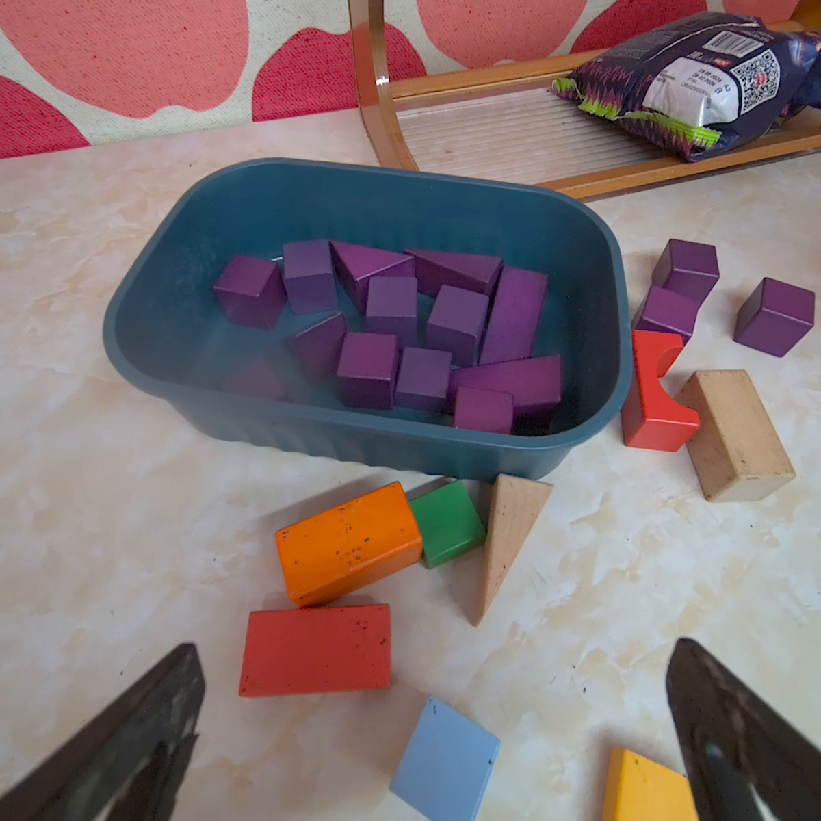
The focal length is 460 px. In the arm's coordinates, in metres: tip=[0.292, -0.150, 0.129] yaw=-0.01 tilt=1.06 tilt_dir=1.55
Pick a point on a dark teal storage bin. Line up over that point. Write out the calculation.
Dark teal storage bin: pixel (261, 203)
Where the gripper would land: (425, 697)
Error right in the picture ≈ -0.100 m
Error up in the picture ≈ 0.243 m
Picture right, in the arm's axes = (cos(yaw), sin(yaw)) = (cos(-0.01), sin(-0.01)) = (1.000, -0.010)
Picture up, in the arm's axes = (-sin(yaw), cos(yaw)) = (0.010, 1.000)
Move = error right * picture right + error up * picture up = -0.100 * (1.000, -0.010) + 0.243 * (0.010, 1.000) = (-0.098, 0.244) m
New position = tip + move = (0.292, -0.150) + (-0.098, 0.244) = (0.194, 0.094) m
Distance to move = sqrt((-0.098)^2 + 0.244^2) = 0.263 m
Lined up before moving (within 0.02 m)? 0.263 >= 0.02, so no
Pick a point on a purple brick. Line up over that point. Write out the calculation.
Purple brick: pixel (776, 315)
Where the gripper would land: (425, 697)
Error right in the picture ≈ 0.207 m
Error up in the picture ≈ 0.177 m
Picture right, in the arm's axes = (cos(yaw), sin(yaw)) = (cos(-0.01), sin(-0.01)) = (1.000, -0.010)
Picture up, in the arm's axes = (-sin(yaw), cos(yaw)) = (0.010, 1.000)
Move = error right * picture right + error up * picture up = 0.207 * (1.000, -0.010) + 0.177 * (0.010, 1.000) = (0.209, 0.175) m
New position = tip + move = (0.292, -0.150) + (0.209, 0.175) = (0.501, 0.025) m
Distance to move = sqrt(0.209^2 + 0.175^2) = 0.273 m
Lined up before moving (within 0.02 m)? 0.273 >= 0.02, so no
